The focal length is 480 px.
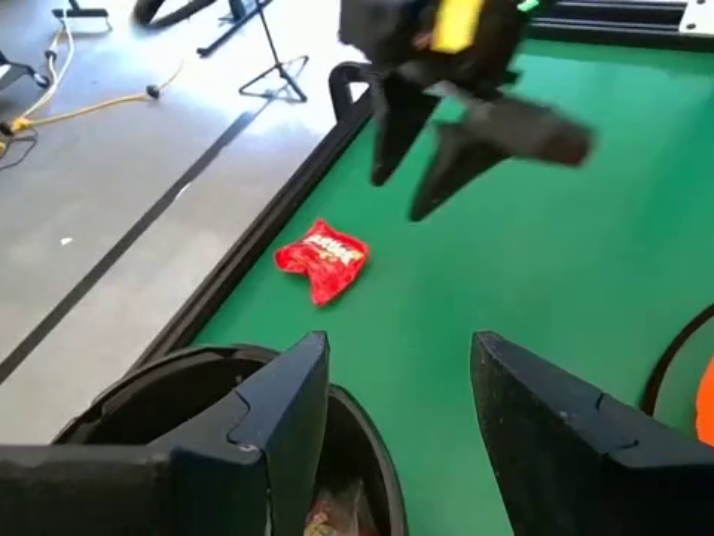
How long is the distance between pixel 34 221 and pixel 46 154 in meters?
0.51

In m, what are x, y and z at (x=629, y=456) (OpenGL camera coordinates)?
(0.032, -0.022, -0.057)

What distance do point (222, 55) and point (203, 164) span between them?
92.9 centimetres

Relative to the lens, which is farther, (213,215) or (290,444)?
(213,215)

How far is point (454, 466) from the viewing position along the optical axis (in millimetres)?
314

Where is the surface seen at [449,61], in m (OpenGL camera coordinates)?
(0.050, 0.111, -0.260)

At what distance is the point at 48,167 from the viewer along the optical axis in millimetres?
2262

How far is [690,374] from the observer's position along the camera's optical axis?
1.058ft

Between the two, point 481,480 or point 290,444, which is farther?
point 481,480

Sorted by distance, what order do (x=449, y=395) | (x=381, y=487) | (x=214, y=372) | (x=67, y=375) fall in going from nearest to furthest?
1. (x=381, y=487)
2. (x=214, y=372)
3. (x=449, y=395)
4. (x=67, y=375)

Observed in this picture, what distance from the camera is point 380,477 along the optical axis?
0.20 metres

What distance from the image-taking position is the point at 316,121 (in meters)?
2.09

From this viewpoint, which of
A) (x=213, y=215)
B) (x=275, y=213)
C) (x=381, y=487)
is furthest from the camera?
(x=213, y=215)

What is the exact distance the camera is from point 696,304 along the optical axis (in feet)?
1.16

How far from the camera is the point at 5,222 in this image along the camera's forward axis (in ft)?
6.74

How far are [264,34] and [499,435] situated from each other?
2.97m

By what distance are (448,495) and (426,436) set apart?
3.9cm

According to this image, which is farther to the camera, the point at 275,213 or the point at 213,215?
the point at 213,215

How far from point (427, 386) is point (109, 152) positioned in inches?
92.07

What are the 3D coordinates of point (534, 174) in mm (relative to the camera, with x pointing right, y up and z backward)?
(168, 88, -461)

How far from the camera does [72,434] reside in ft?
0.77

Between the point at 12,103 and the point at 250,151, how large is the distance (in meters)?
1.77

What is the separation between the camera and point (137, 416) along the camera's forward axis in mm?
250
